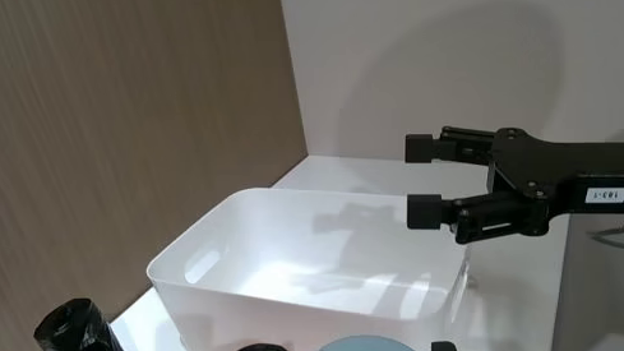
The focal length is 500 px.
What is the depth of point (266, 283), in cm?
63.0
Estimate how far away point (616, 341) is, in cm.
96.2
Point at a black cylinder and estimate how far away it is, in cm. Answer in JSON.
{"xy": [74, 335], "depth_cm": 34.2}
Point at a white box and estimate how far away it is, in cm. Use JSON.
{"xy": [292, 268], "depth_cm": 64.6}
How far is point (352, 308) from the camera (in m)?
0.583
